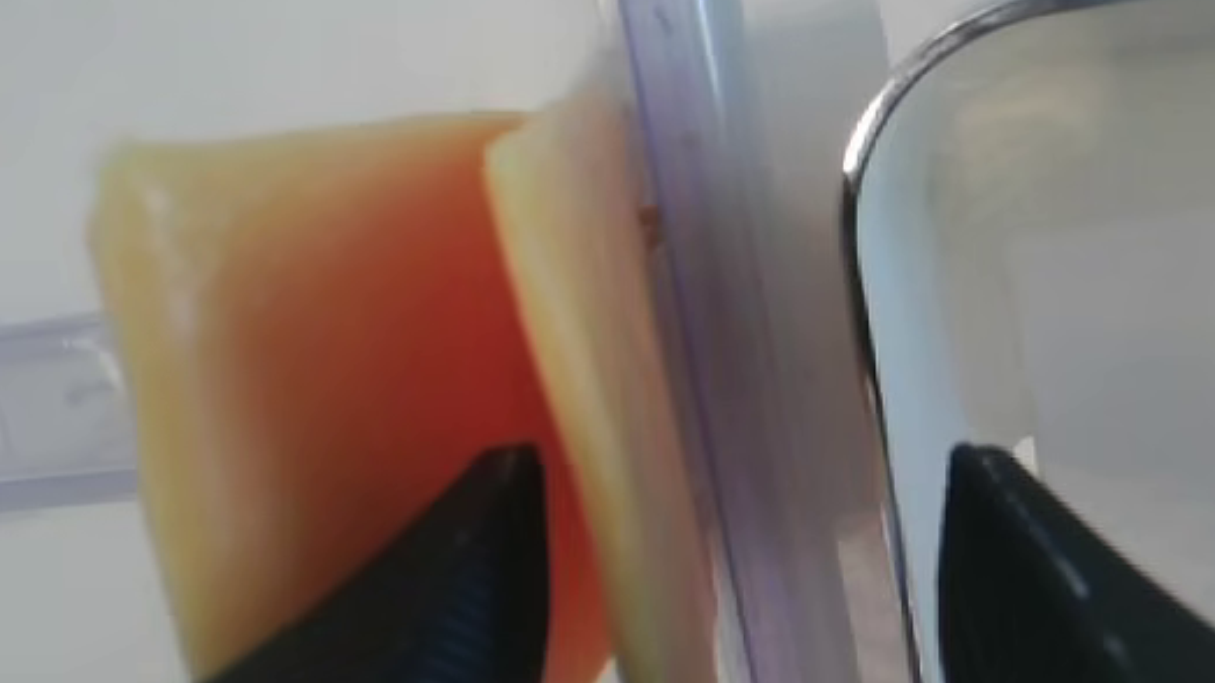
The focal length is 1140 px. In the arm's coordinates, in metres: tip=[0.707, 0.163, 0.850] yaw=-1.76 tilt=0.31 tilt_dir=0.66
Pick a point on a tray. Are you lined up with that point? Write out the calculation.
Tray: at (886, 326)
Spot straight below the gripper: (743, 490)
Offset right in the picture ≈ 0.010 m
Offset up in the picture ≈ 0.003 m
Picture right, in the arm's axes = (cos(yaw), sin(yaw)) = (cos(-1.76), sin(-1.76)) = (-0.188, -0.982)
Picture up, in the arm's axes = (-sin(yaw), cos(yaw)) = (0.982, -0.188)
Move = offset right × picture right + offset up × picture up = 0.010 × (-0.188, -0.982) + 0.003 × (0.982, -0.188) = (0.001, -0.010) m
Goal = tip + move = (0.707, 0.163) + (0.001, -0.010) = (0.708, 0.153) m
Length of the move = √(0.001² + (-0.010)²) = 0.010 m
Lined up (within 0.02 m)? 0.010 < 0.02, so yes
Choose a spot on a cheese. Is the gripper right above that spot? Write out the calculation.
Cheese: at (340, 489)
Spot straight below the gripper: (743, 490)
Offset right in the picture ≈ -0.035 m
Offset up in the picture ≈ 0.006 m
Picture right, in the arm's axes = (cos(yaw), sin(yaw)) = (cos(-1.76), sin(-1.76)) = (-0.188, -0.982)
Picture up, in the arm's axes = (-sin(yaw), cos(yaw)) = (0.982, -0.188)
Move = offset right × picture right + offset up × picture up = -0.035 × (-0.188, -0.982) + 0.006 × (0.982, -0.188) = (0.012, 0.033) m
Goal = tip + move = (0.707, 0.163) + (0.012, 0.033) = (0.719, 0.196) m
Length of the move = √(0.012² + 0.033²) = 0.035 m
Lined up (within 0.02 m)? 0.035 ≥ 0.02, so no
